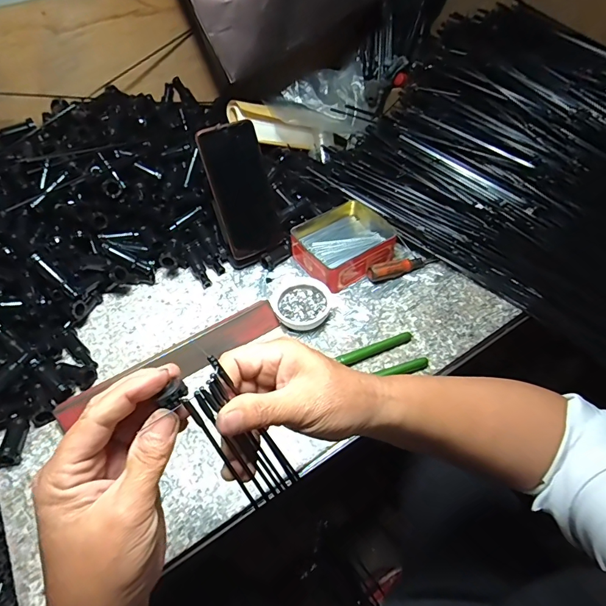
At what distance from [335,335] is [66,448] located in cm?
34.3

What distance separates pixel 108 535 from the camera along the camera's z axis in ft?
0.643

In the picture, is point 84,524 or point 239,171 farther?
point 239,171

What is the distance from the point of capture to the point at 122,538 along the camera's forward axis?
0.198m

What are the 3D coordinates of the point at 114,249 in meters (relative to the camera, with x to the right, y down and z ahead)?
(-0.255, -0.073, 0.554)

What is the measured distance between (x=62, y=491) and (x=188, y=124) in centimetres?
60.5

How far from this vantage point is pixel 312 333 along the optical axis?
0.513 meters

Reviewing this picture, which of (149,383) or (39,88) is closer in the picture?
(149,383)

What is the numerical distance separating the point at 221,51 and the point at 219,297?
1.183 feet

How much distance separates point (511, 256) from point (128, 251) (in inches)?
20.32

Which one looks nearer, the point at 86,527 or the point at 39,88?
the point at 86,527

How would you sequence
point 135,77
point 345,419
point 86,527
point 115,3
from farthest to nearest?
point 135,77, point 115,3, point 345,419, point 86,527

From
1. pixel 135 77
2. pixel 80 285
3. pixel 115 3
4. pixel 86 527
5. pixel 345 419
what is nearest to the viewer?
pixel 86 527

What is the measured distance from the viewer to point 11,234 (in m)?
0.518

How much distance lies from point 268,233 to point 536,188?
36.6 cm

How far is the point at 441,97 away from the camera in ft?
2.059

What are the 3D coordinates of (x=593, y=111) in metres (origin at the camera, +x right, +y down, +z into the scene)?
(0.377, -0.249, 0.532)

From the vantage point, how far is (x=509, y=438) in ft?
1.041

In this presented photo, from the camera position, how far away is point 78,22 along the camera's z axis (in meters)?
0.568

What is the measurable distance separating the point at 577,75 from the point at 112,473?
27.63 inches

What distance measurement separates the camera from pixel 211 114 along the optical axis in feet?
2.397

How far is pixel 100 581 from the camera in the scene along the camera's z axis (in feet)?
0.633

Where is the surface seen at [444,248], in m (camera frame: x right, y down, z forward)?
(0.196, -0.076, 0.570)
